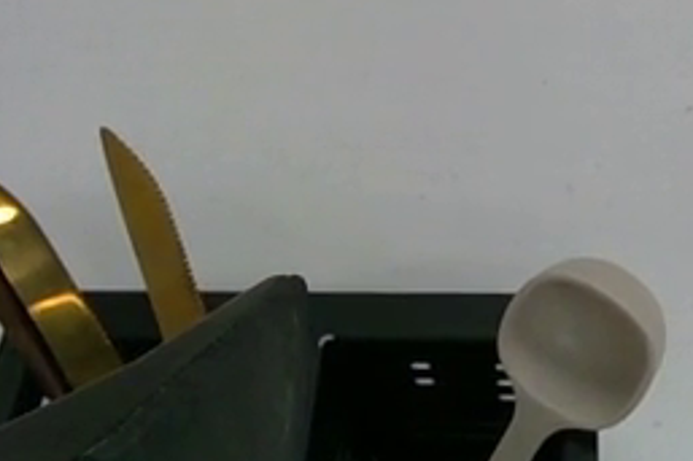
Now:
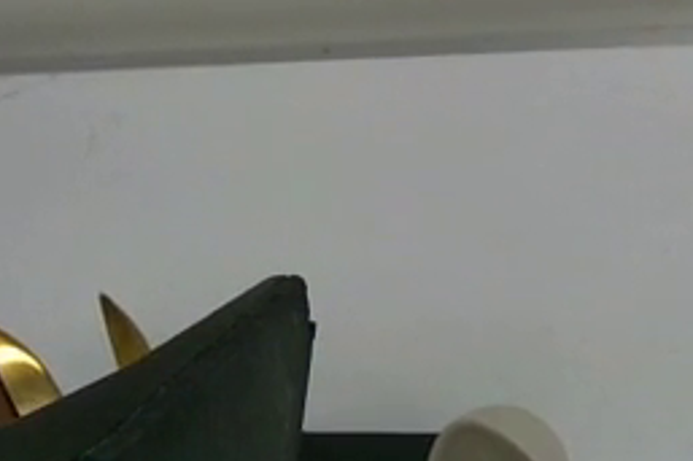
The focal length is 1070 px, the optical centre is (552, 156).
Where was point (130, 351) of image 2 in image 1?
[137, 202]
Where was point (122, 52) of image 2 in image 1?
out of view
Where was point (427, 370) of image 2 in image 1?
[436, 233]
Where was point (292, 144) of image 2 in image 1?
out of view
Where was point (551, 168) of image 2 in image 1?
[560, 19]
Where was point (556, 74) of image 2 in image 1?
out of view
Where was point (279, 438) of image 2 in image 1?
on the gripper
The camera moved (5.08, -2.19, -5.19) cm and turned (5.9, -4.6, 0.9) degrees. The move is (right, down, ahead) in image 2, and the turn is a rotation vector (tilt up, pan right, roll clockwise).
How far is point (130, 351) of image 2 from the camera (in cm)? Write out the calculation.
In image 1: (137, 202)
Lens distortion: small
Corrected for the turn = (137, 202) rotated by (-5.9, 4.6, -0.9) degrees = (231, 316)
Shift in x = 231 - 130 = 101 px
Pixels from centre = 231 - 552 = -321 px
Depth = (focal length · move right - pixels from centre · move ahead) / shift = (1070 · 5.08 - (-321) · (-5.19)) / 101 = (5435.6 - 1665.99) / 101 = 3769.61 / 101 = 37.3 cm
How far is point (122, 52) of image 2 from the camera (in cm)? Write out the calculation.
In image 1: out of view, so can't triangulate
Estimated depth ≈ 74.0 cm
